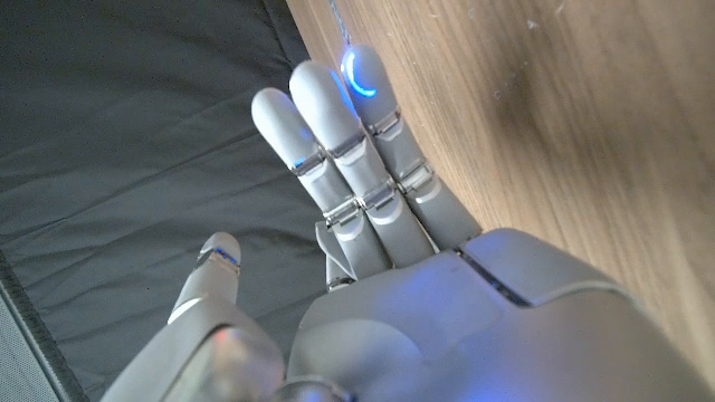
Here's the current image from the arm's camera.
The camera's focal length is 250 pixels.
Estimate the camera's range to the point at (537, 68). ~11.9 centimeters
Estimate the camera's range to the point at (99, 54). ~55.1 centimeters
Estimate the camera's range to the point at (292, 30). ~58.1 centimeters
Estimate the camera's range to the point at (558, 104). ~11.7 centimeters
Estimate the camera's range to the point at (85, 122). ~55.7 centimeters
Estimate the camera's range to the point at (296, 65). ~58.4 centimeters
